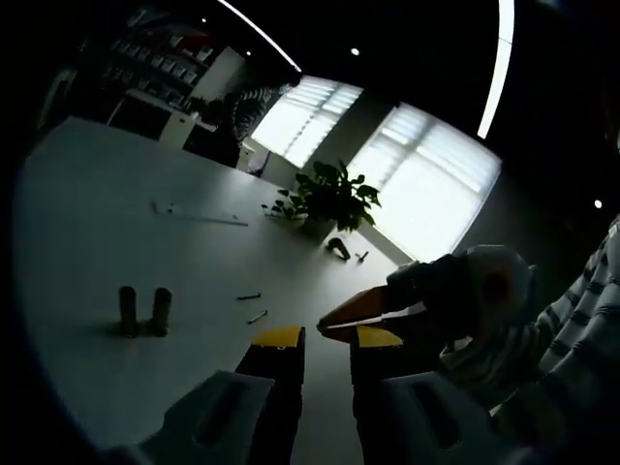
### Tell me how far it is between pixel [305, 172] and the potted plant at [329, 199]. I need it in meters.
Roughly 2.31 meters in a straight line.

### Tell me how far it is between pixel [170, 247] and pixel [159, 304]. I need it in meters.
Roughly 0.18 meters in a straight line.

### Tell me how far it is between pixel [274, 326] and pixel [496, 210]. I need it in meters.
Roughly 2.65 meters in a straight line.

